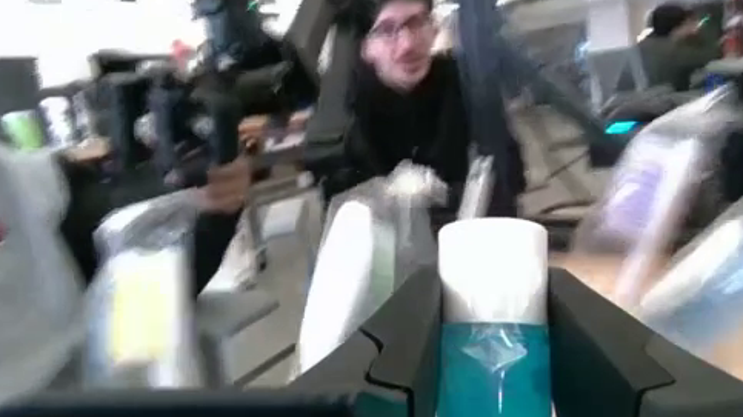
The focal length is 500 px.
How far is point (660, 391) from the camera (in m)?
0.06
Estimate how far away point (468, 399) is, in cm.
8.8
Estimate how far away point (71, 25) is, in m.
3.44
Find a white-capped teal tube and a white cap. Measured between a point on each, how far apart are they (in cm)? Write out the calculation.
White-capped teal tube: pixel (496, 393), depth ~ 8.7 cm
White cap: pixel (493, 248), depth ~ 9.4 cm
Difference across the image ~ 2.5 cm
Depth difference = 9.4 - 8.7 = 0.7 cm
Total distance = sqrt(difference across the image**2 + depth difference**2) = sqrt(2.5**2 + 0.7**2) = 2.6 cm
